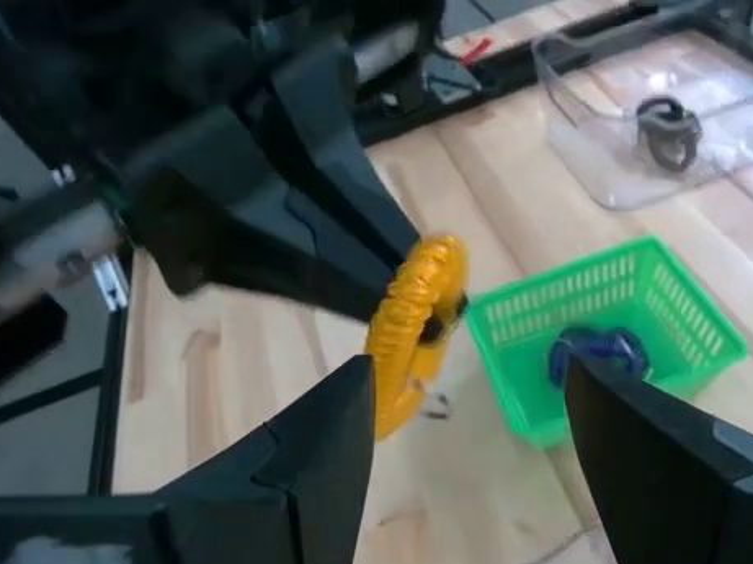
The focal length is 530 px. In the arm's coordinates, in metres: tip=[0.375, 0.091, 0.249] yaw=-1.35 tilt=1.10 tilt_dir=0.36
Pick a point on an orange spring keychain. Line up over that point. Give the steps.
Orange spring keychain: pixel (427, 286)
Going straight down, the gripper lands: below the image
Error right in the image: about -0.011 m
Error up in the image: about 0.024 m
Image right, in the arm's axes = (cos(yaw), sin(yaw)) = (cos(-1.35), sin(-1.35)) = (0.219, -0.976)
Image up, in the arm's axes = (-sin(yaw), cos(yaw)) = (0.976, 0.219)
Move = error right * image right + error up * image up = -0.011 * (0.219, -0.976) + 0.024 * (0.976, 0.219) = (0.021, 0.016) m
Target = tip + move = (0.375, 0.091) + (0.021, 0.016) = (0.396, 0.107) m
Length of the move = sqrt(0.021^2 + 0.016^2) = 0.026 m
Lined up already (within 0.02 m)? 0.026 >= 0.02, so no
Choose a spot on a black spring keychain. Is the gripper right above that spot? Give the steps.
Black spring keychain: pixel (670, 125)
Going straight down, the gripper lands: below the image
Error right in the image: about 0.138 m
Error up in the image: about 0.324 m
Image right, in the arm's axes = (cos(yaw), sin(yaw)) = (cos(-1.35), sin(-1.35)) = (0.219, -0.976)
Image up, in the arm's axes = (-sin(yaw), cos(yaw)) = (0.976, 0.219)
Move = error right * image right + error up * image up = 0.138 * (0.219, -0.976) + 0.324 * (0.976, 0.219) = (0.346, -0.064) m
Target = tip + move = (0.375, 0.091) + (0.346, -0.064) = (0.721, 0.027) m
Length of the move = sqrt(0.346^2 + (-0.064)^2) = 0.352 m
Lined up (within 0.02 m)? 0.352 >= 0.02, so no
